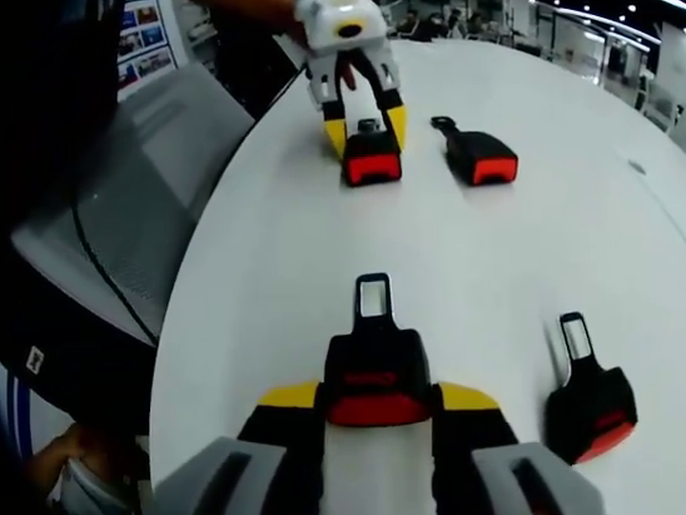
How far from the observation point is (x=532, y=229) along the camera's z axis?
0.540ft

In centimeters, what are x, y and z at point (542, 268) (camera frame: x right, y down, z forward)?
(13.6, 0.7, 14.4)

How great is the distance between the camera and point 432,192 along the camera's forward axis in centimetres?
21.0

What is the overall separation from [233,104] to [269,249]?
1.230 feet

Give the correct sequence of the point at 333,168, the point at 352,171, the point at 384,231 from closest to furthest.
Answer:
1. the point at 384,231
2. the point at 352,171
3. the point at 333,168

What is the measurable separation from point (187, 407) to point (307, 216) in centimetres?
18.0

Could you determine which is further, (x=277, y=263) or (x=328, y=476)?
(x=277, y=263)

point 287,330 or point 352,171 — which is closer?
point 287,330

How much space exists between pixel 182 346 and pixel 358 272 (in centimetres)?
14.8

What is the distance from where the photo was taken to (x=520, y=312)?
131mm

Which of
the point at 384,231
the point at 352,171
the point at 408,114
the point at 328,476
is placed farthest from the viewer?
the point at 408,114

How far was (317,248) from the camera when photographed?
0.197 m

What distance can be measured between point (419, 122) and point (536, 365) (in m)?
0.308

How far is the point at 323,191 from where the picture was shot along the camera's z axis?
0.241 meters

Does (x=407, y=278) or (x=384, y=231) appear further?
(x=384, y=231)

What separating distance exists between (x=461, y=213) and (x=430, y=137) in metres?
0.134

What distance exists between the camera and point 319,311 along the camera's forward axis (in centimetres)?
16.3

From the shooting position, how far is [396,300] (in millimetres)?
157

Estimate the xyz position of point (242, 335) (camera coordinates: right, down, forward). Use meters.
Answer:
(-0.069, 0.051, 0.165)

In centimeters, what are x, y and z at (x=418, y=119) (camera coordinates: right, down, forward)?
(9.7, -18.6, 30.9)

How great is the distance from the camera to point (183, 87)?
12.03 inches

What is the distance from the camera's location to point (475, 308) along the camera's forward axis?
141mm

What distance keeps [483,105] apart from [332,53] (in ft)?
0.842
